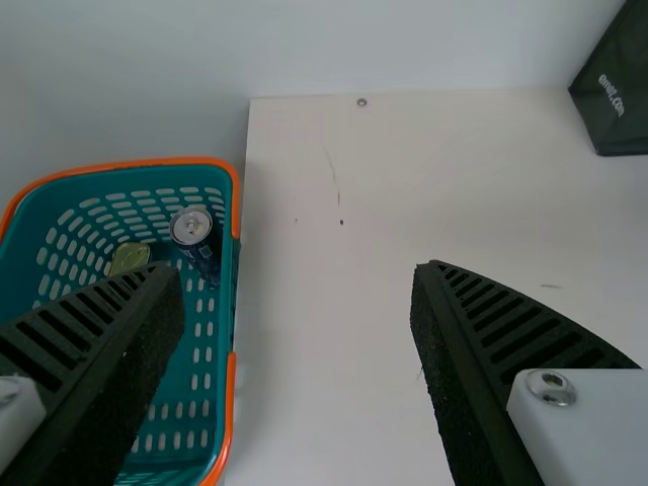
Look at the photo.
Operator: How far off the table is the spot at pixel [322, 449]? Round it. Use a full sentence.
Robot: Relative to the table, the height of the spot at pixel [322, 449] is 0 centimetres.
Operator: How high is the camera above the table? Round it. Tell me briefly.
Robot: The lens's height over the table is 44 centimetres.
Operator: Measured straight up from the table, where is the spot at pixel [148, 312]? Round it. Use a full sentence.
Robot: Relative to the table, the height of the spot at pixel [148, 312] is 35 centimetres.
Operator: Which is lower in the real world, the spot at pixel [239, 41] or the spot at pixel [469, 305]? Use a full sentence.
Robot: Of the spot at pixel [239, 41] and the spot at pixel [469, 305], the spot at pixel [239, 41] is lower.
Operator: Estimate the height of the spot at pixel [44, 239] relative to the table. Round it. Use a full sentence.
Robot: Relative to the table, the height of the spot at pixel [44, 239] is 2 centimetres.
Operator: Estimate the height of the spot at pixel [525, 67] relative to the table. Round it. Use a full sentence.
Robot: Measured up from the table, the spot at pixel [525, 67] is at 3 centimetres.
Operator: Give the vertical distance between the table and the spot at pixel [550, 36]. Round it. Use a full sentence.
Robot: Measured up from the table, the spot at pixel [550, 36] is at 8 centimetres.
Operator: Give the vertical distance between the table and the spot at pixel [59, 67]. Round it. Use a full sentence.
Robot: Relative to the table, the height of the spot at pixel [59, 67] is 7 centimetres.
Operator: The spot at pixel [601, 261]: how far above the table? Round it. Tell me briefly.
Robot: The spot at pixel [601, 261] is 0 centimetres above the table.
